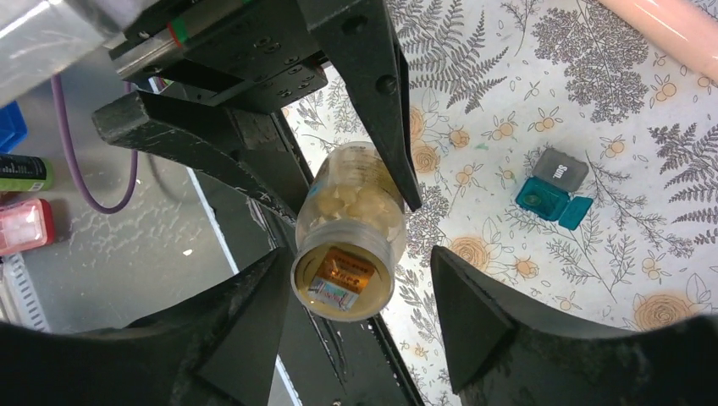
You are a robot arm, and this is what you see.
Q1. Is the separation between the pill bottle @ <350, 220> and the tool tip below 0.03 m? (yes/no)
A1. Yes.

